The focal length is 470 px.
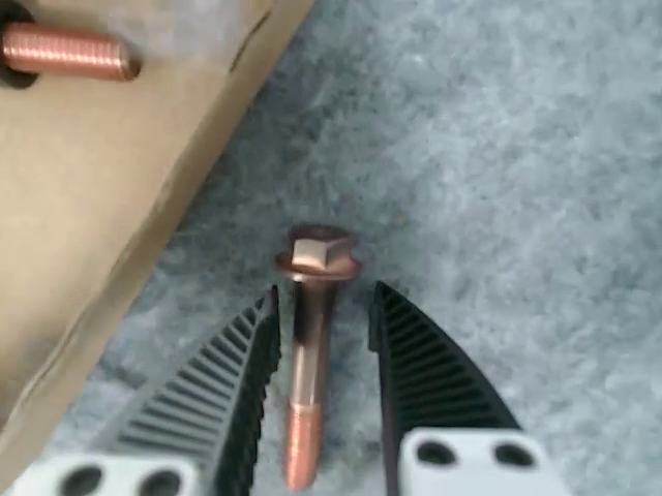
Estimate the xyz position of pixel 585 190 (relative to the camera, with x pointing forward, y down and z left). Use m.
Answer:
(0.131, -0.017, -0.071)

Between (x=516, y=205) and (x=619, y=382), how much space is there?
2.44 inches

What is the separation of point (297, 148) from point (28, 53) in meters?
0.07

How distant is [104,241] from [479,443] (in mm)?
111

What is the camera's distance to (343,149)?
0.432 feet

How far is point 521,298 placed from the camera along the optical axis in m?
0.14

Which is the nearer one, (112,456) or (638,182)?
(112,456)

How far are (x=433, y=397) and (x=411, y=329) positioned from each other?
0.85 inches

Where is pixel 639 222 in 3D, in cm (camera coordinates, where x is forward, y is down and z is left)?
(13.1, -0.9, -8.7)

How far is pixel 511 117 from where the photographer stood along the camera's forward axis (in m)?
0.13

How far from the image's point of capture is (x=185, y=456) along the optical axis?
7.8 centimetres

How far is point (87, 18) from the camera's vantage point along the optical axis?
0.397ft

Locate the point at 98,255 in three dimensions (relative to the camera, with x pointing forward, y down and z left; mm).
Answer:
(135, 1, 67)

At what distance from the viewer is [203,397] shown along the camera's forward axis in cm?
9.1

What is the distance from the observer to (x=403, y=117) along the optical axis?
13.0 centimetres

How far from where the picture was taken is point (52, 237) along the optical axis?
0.440ft

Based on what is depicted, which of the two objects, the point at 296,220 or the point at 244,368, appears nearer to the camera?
the point at 244,368

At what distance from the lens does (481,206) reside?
0.13 meters

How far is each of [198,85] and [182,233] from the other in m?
0.04

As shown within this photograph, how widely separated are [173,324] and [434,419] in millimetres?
88

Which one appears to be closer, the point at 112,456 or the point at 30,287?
the point at 112,456
